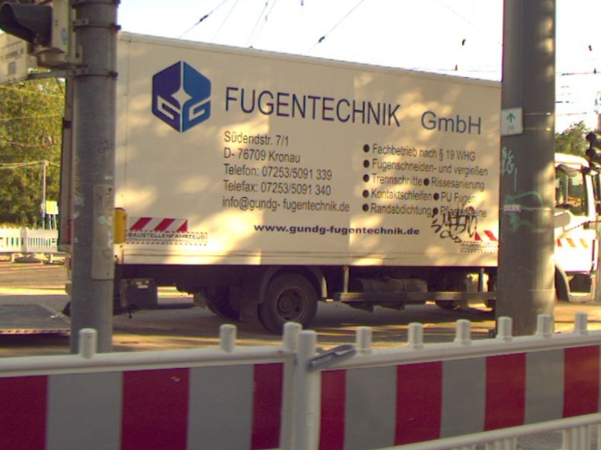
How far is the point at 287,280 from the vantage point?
1031cm

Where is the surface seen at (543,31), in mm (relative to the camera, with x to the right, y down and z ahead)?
(2893, -2227, 9877)

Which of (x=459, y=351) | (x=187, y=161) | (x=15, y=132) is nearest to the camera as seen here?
(x=459, y=351)

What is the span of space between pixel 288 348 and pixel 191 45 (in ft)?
11.6

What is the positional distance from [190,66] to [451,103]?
3.86 m

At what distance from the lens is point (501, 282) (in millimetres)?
9896

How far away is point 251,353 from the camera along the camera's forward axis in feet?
27.9

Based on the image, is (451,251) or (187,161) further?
(451,251)

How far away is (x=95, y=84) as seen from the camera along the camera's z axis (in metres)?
4.54

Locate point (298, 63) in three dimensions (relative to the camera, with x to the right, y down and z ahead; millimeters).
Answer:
(-26, -1929, 10087)

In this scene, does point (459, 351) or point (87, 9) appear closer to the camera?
point (87, 9)

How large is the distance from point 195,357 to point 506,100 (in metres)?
4.72

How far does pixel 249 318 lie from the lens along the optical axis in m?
10.2

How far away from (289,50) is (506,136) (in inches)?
110

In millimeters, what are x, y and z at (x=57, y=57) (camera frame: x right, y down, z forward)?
(-1386, -918, 4515)

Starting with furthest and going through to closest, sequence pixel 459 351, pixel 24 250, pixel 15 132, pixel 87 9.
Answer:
pixel 15 132, pixel 24 250, pixel 459 351, pixel 87 9

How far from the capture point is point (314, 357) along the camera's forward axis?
8.00 meters

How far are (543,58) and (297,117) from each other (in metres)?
3.00

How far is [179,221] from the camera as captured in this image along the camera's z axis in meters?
9.37

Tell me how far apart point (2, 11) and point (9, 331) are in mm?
5563

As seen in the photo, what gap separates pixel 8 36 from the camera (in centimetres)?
474

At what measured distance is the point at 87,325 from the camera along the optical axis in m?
4.56
